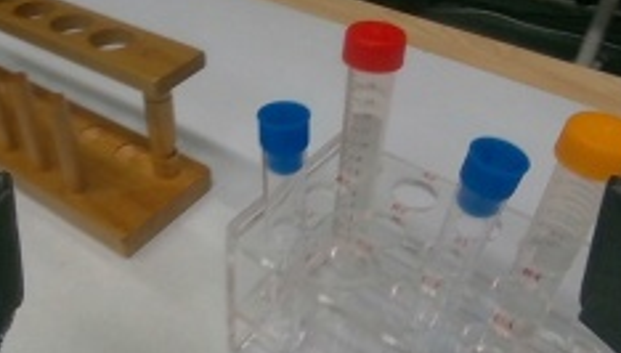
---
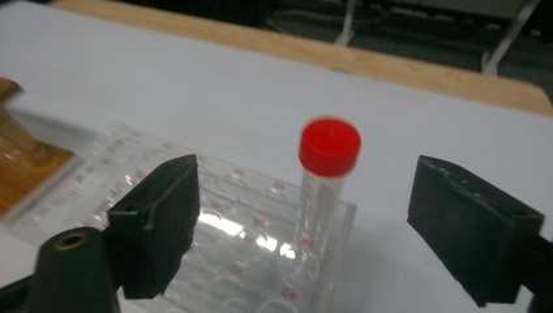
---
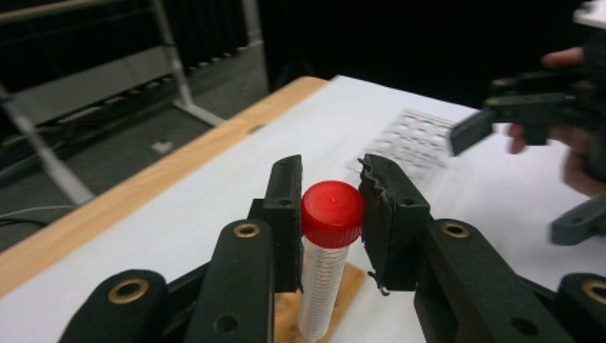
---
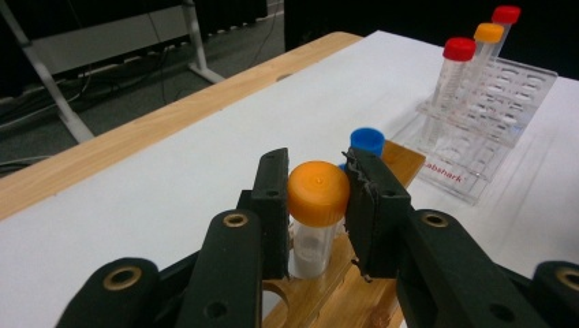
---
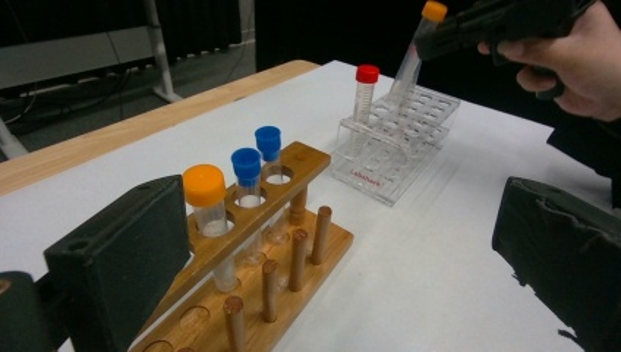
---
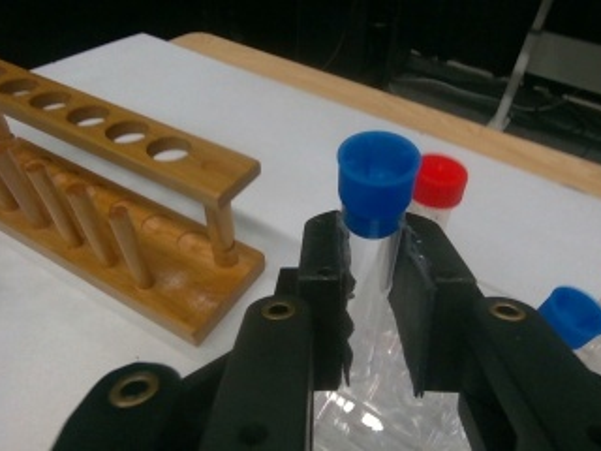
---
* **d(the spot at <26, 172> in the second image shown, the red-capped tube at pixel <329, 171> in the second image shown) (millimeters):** 253
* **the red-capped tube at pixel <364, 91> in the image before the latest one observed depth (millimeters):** 301
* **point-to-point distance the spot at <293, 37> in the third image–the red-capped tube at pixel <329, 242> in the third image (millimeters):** 1467
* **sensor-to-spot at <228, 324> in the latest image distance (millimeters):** 241
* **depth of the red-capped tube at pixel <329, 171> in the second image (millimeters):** 94
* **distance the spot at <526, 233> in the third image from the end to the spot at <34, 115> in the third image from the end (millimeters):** 1994
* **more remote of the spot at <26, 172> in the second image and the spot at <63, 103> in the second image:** spot at <63, 103> in the second image
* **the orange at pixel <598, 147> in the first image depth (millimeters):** 167
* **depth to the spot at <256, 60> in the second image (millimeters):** 360
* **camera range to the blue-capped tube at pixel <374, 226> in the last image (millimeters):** 72
